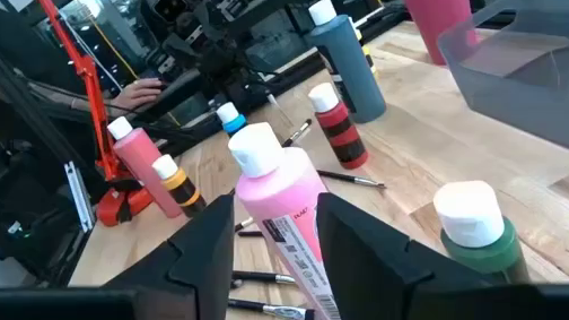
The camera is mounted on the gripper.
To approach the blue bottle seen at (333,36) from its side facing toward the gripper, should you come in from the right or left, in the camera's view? left
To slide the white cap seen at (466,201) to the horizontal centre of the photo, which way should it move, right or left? left
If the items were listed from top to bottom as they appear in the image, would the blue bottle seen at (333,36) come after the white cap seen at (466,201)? no
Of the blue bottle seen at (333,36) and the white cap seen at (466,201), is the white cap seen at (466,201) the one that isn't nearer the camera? no
